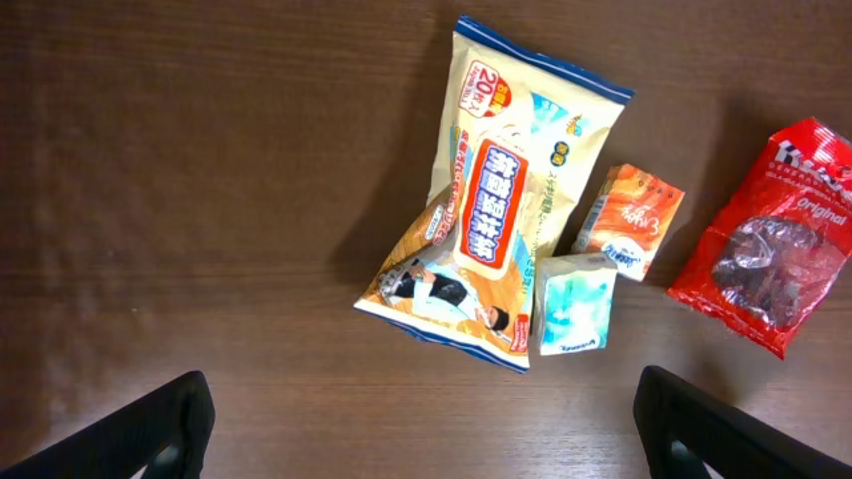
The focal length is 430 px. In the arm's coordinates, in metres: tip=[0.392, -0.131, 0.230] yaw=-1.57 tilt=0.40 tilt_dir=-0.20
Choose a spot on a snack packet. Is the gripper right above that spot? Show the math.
Snack packet: pixel (530, 108)
Spot straight below the gripper: (400, 270)
Offset right in the picture ≈ 0.090 m
Offset up in the picture ≈ 0.113 m
Picture right, in the arm's axes = (cos(yaw), sin(yaw)) = (cos(-1.57), sin(-1.57)) = (0.001, -1.000)
Picture up, in the arm's axes = (-sin(yaw), cos(yaw)) = (1.000, 0.001)
Move = offset right · picture right + offset up · picture up = 0.090 · (0.001, -1.000) + 0.113 · (1.000, 0.001) = (0.113, -0.090) m
New position = tip + move = (0.392, -0.131) + (0.113, -0.090) = (0.505, -0.221) m
Distance to move = √(0.113² + (-0.090)²) = 0.144 m
Lined up (within 0.02 m)? 0.144 ≥ 0.02, so no
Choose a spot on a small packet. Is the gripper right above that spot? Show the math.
Small packet: pixel (631, 214)
Spot straight below the gripper: (400, 270)
Offset right in the picture ≈ 0.170 m
Offset up in the picture ≈ 0.039 m
Picture right, in the arm's axes = (cos(yaw), sin(yaw)) = (cos(-1.57), sin(-1.57)) = (0.001, -1.000)
Picture up, in the arm's axes = (-sin(yaw), cos(yaw)) = (1.000, 0.001)
Move = offset right · picture right + offset up · picture up = 0.170 · (0.001, -1.000) + 0.039 · (1.000, 0.001) = (0.039, -0.170) m
New position = tip + move = (0.392, -0.131) + (0.039, -0.170) = (0.431, -0.301) m
Distance to move = √(0.039² + (-0.170)²) = 0.174 m
Lined up (within 0.02 m)? 0.174 ≥ 0.02, so no
